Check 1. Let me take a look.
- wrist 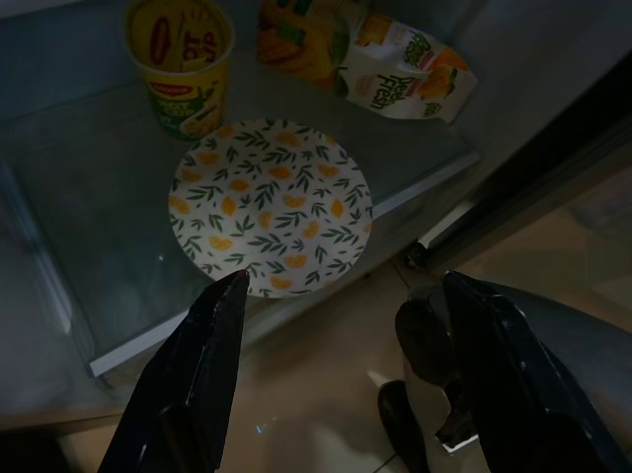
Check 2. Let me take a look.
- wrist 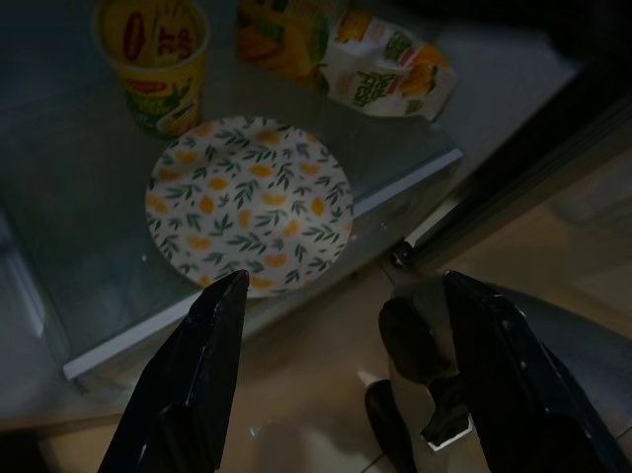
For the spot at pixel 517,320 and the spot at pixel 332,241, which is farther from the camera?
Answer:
the spot at pixel 332,241
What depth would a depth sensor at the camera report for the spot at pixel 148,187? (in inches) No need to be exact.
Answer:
approx. 10 inches
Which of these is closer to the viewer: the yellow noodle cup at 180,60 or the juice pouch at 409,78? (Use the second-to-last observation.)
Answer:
the yellow noodle cup
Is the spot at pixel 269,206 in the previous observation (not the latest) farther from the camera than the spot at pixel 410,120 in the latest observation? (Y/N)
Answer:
N
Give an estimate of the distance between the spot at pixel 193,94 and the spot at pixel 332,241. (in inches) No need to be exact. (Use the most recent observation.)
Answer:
approx. 5 inches
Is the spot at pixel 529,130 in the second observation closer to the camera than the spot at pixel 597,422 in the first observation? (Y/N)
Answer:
N
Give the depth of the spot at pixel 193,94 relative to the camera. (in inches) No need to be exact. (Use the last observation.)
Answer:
approx. 10 inches
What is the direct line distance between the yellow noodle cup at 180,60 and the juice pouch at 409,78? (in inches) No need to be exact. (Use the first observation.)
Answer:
approx. 6 inches
